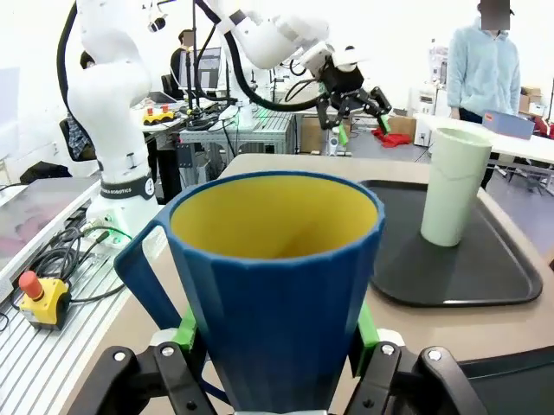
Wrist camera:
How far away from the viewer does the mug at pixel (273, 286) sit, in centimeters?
7 centimeters

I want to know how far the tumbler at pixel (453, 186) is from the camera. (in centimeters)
37 centimeters

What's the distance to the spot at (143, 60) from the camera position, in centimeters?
58 centimeters

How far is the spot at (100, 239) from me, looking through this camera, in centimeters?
61 centimeters

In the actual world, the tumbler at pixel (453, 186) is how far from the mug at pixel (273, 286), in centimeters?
38 centimeters

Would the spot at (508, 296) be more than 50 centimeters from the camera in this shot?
no

